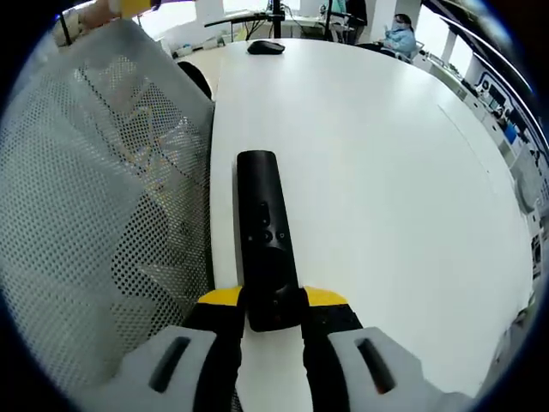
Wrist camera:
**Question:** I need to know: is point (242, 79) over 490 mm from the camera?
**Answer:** No.

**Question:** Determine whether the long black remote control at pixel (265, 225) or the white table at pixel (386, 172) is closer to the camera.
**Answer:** The long black remote control is closer to the camera.

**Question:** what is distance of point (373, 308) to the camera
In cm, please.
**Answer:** That's 11.6 cm.

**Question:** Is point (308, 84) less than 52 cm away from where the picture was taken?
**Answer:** Yes.

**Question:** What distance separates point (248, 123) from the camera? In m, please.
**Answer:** Point (248, 123) sits about 0.210 m away.

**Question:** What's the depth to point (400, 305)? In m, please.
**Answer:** Roughly 0.113 m.

